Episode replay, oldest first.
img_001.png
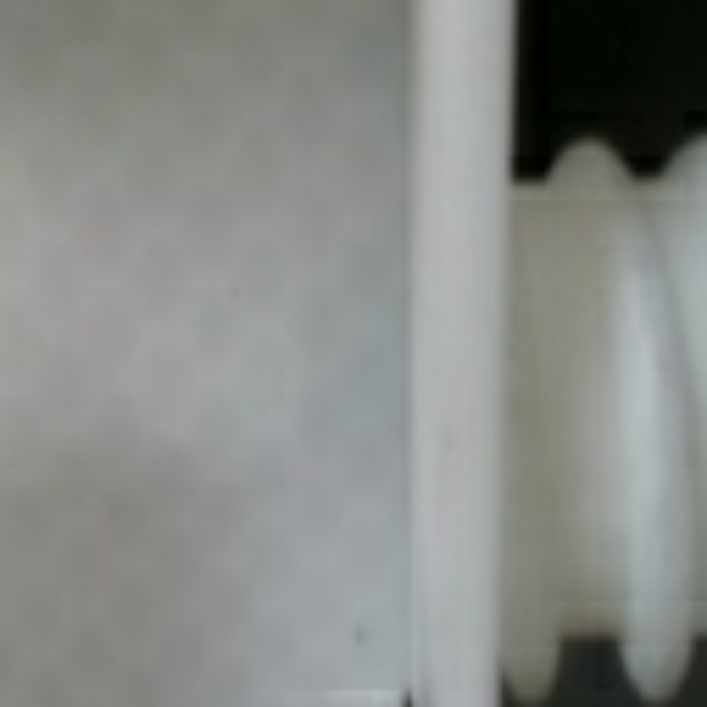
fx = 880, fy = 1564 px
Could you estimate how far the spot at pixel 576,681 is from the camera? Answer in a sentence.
Along the camera's viewing axis, the spot at pixel 576,681 is 111 mm out.
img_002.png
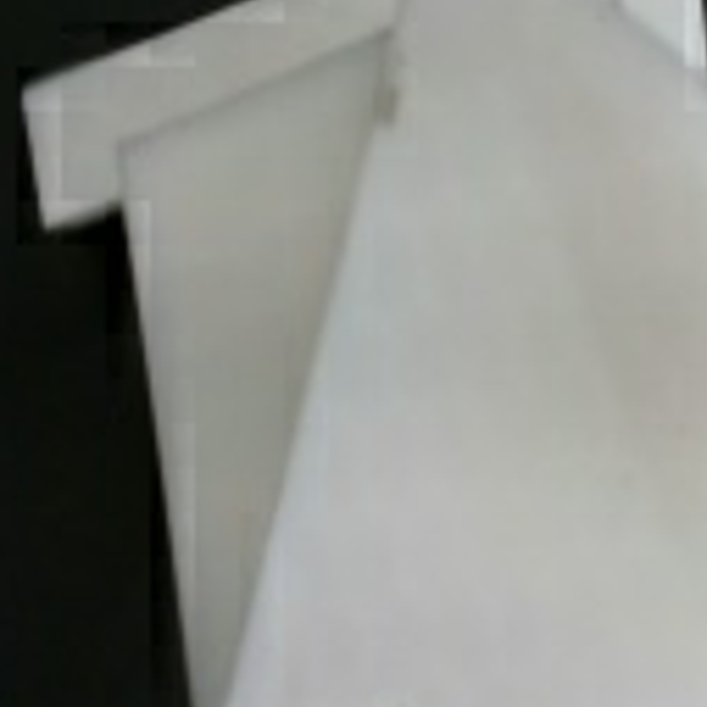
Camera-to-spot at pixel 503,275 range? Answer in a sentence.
The camera sees the spot at pixel 503,275 at a depth of 86 mm.
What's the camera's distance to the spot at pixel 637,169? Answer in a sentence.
Seen from the camera, the spot at pixel 637,169 lies at a depth of 84 mm.
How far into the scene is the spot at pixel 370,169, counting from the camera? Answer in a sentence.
By my estimate, the spot at pixel 370,169 is 87 mm from the camera.
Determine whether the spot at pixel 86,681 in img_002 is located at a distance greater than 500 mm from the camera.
No
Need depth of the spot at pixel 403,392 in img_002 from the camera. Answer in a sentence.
The spot at pixel 403,392 in img_002 lies at roughly 87 mm from the camera.
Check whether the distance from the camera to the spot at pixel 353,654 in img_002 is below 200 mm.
Yes
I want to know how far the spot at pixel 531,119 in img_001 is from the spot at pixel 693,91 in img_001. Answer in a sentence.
The real-world distance between the spot at pixel 531,119 in img_001 and the spot at pixel 693,91 in img_001 is approximately 18 mm.
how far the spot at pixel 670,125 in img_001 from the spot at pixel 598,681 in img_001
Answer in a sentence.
From the spot at pixel 670,125 in img_001 to the spot at pixel 598,681 in img_001 it is 41 mm.
